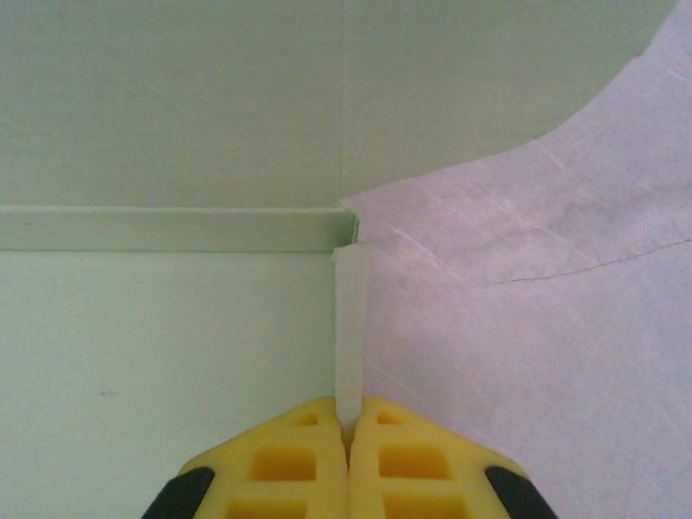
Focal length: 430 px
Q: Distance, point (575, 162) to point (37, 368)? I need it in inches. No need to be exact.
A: 6 in.
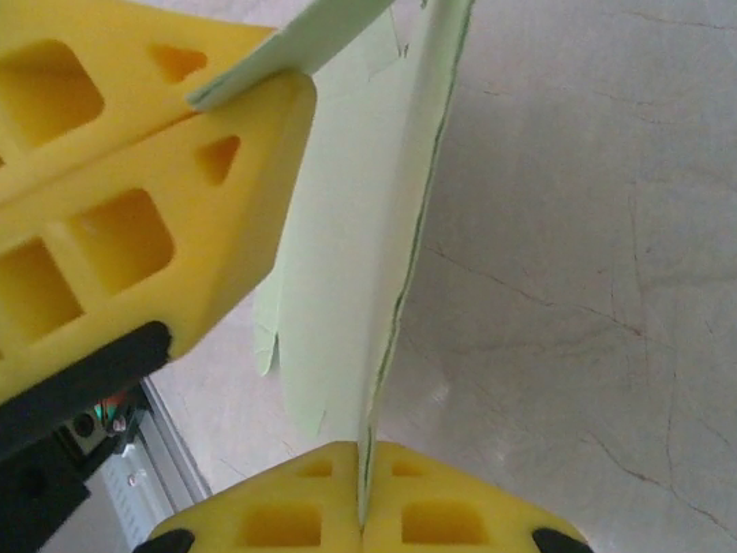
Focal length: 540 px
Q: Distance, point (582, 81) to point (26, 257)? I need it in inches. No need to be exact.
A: 9 in.
